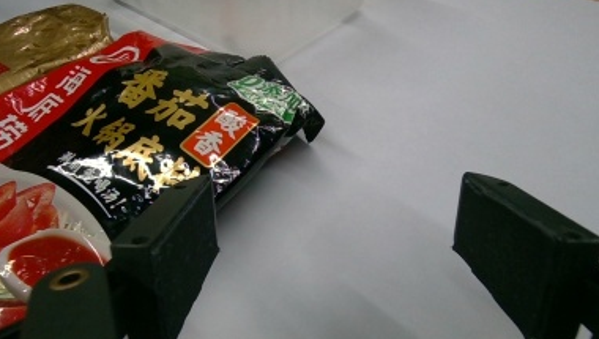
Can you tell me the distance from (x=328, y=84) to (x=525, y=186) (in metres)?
0.127

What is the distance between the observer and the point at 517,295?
2.90 inches

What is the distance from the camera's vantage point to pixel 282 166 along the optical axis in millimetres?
179

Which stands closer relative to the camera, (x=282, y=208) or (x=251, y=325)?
(x=251, y=325)

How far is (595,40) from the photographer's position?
25.4cm

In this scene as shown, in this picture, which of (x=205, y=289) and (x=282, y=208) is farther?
(x=282, y=208)

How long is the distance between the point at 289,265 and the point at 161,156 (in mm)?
69

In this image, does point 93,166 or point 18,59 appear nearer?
point 93,166

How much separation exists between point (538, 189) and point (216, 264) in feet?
0.513

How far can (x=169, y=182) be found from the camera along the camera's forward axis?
0.445ft

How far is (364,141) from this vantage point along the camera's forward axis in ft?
0.623

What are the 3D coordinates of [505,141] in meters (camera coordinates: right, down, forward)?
(0.114, -0.016, 0.187)

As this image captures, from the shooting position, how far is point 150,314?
6.6cm

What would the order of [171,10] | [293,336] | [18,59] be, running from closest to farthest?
1. [293,336]
2. [18,59]
3. [171,10]

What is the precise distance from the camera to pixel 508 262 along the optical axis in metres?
0.076

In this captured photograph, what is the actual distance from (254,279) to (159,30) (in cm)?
23.0

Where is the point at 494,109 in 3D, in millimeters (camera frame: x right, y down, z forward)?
(118, -36, 205)

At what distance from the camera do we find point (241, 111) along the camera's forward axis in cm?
15.4

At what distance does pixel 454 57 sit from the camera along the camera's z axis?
243 mm

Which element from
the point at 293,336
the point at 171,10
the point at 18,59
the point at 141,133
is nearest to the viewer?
the point at 293,336

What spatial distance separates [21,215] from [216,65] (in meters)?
0.107

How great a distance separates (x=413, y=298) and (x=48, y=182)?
0.151 meters

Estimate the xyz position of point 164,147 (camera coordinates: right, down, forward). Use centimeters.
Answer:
(-5.5, -0.9, 14.2)
